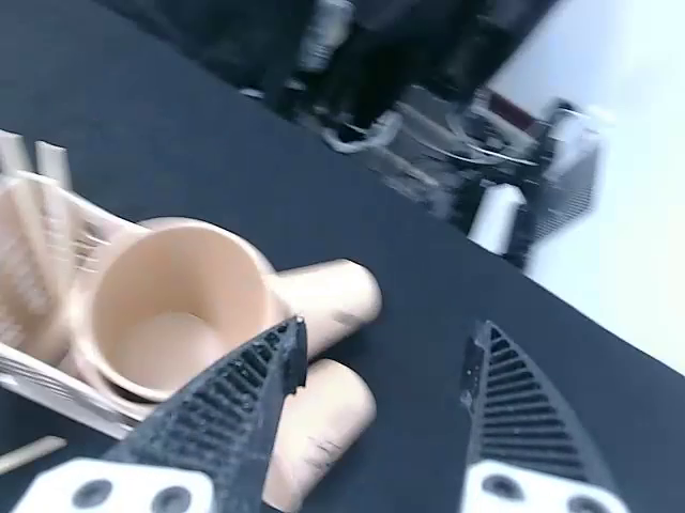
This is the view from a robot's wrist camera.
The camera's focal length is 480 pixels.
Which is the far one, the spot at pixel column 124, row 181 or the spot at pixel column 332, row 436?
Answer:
The spot at pixel column 124, row 181.
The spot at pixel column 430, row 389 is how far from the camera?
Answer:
Approximately 17.1 inches.
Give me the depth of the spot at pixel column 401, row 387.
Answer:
Approximately 16.8 inches.
